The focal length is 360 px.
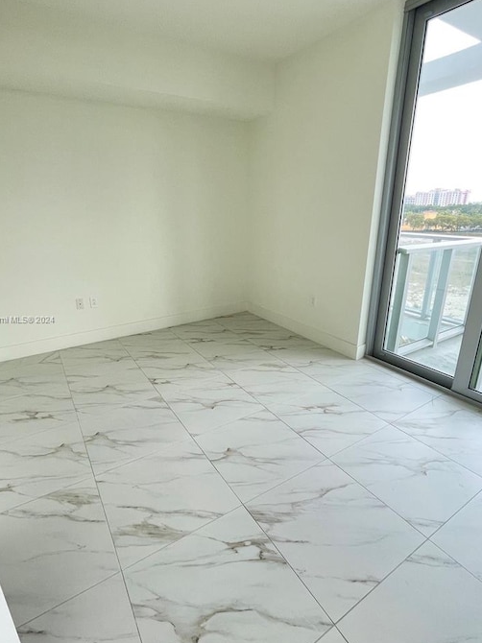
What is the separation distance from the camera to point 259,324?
4250 mm

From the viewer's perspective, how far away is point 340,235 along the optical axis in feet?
10.5

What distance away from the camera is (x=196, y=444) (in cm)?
220

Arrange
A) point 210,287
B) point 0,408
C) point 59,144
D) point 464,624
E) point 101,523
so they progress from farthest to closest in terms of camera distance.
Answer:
1. point 210,287
2. point 59,144
3. point 0,408
4. point 101,523
5. point 464,624

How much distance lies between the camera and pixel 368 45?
2.65 metres

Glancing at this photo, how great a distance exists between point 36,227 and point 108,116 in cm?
122

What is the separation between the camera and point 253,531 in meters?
1.63

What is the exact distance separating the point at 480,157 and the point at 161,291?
3068 millimetres

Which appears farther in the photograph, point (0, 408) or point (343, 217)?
point (343, 217)

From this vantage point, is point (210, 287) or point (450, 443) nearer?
point (450, 443)

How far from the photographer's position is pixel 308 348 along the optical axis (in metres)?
3.58

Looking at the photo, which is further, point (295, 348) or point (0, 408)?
point (295, 348)

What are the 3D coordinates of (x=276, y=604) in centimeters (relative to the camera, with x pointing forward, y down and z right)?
(134, 105, 13)

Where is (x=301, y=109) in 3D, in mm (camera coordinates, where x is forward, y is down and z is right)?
(3318, -1966, 555)

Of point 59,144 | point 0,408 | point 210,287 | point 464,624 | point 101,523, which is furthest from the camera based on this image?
point 210,287

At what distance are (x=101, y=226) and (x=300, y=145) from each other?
2.08 m

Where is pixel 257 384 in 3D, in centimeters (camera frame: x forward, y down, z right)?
(292, 51, 14)

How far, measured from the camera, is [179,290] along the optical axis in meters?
4.14

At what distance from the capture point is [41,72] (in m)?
2.54

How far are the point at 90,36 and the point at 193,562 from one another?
3460mm

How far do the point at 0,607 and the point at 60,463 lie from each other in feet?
3.90

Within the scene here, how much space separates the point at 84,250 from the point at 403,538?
336 centimetres

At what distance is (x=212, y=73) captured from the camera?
315 centimetres
